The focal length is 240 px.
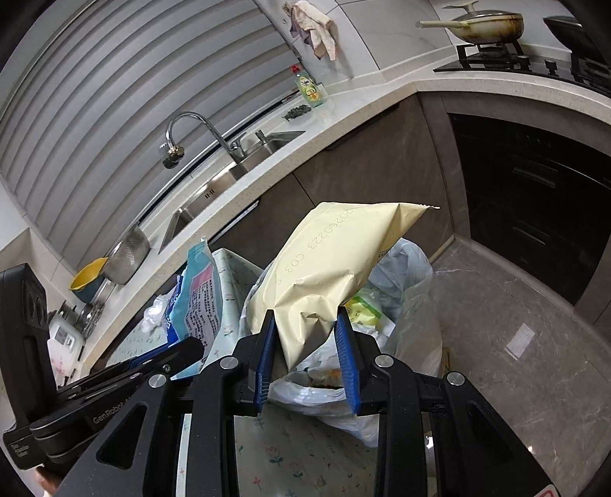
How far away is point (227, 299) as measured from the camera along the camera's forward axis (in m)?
0.388

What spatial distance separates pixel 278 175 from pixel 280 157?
49 millimetres

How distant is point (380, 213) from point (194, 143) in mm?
1131

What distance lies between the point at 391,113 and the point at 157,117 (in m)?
0.981

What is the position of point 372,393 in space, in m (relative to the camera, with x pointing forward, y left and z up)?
(0.064, -0.021, -0.045)

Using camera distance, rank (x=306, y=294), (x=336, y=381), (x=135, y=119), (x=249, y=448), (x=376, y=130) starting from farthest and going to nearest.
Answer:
(x=135, y=119), (x=376, y=130), (x=336, y=381), (x=249, y=448), (x=306, y=294)

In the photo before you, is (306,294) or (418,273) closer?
(306,294)

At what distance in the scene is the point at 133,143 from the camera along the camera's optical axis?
83.5 centimetres

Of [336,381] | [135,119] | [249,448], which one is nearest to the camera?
[249,448]

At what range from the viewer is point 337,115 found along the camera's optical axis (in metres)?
0.622

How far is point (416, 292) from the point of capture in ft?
0.693

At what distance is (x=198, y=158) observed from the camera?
1.009 m

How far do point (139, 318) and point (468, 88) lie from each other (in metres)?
1.130

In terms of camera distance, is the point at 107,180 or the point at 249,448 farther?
the point at 107,180

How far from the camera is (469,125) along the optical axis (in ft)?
1.749

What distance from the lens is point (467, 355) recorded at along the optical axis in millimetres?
679

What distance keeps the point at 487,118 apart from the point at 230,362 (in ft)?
2.516

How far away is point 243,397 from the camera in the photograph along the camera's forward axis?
6.3cm

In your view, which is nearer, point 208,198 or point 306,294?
point 306,294

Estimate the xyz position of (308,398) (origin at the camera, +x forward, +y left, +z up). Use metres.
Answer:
(0.187, -0.002, -0.134)

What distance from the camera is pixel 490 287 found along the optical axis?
2.583ft

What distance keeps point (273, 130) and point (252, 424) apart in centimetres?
108.7

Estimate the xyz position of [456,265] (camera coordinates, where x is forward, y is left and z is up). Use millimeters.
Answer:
(952, -694, -71)
